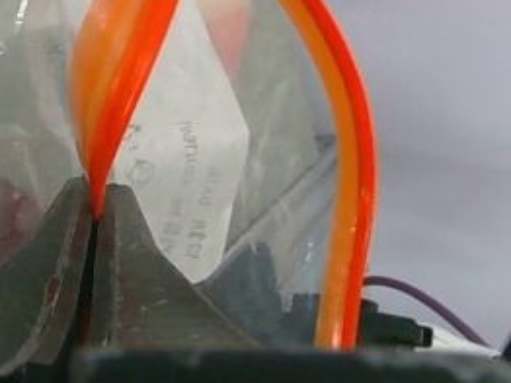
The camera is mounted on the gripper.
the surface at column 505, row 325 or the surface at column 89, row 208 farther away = The surface at column 505, row 325.
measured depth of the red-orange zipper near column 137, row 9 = 5.4 in.
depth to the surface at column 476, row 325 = 31.6 in.
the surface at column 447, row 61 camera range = 27.3 in.
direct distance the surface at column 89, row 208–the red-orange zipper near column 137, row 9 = 1.5 in.
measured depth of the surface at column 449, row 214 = 30.0 in.
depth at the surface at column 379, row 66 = 28.5 in.
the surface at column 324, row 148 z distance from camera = 29.4 in.
